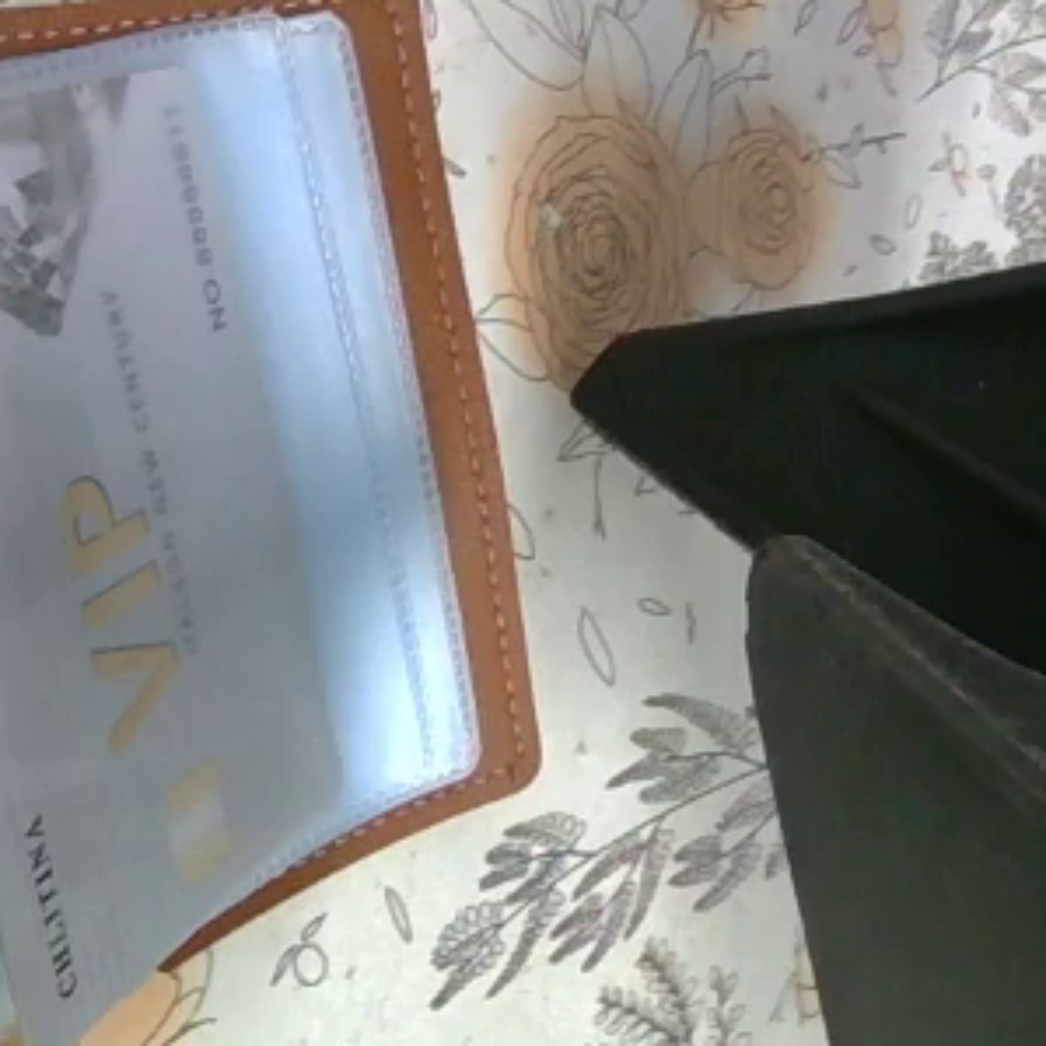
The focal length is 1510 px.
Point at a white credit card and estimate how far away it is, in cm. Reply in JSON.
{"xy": [33, 257], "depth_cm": 13.6}
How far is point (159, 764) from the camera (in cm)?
14.6
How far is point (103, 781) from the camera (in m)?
0.141
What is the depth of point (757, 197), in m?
0.243
